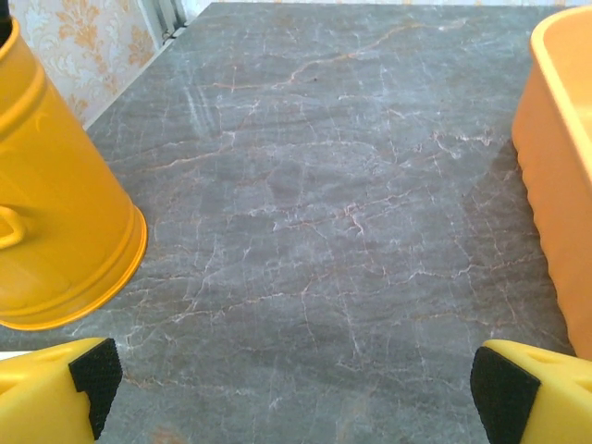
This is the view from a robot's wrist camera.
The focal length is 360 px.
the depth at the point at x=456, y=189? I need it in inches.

8.4in.

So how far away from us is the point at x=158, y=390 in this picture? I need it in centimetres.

Somewhere near 15.8cm.

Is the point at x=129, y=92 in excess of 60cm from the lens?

nope

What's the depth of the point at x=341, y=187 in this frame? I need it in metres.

That's 0.223m.

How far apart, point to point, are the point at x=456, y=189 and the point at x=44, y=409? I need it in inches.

approx 8.4in

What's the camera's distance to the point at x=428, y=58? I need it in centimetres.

Depth: 30.8cm.

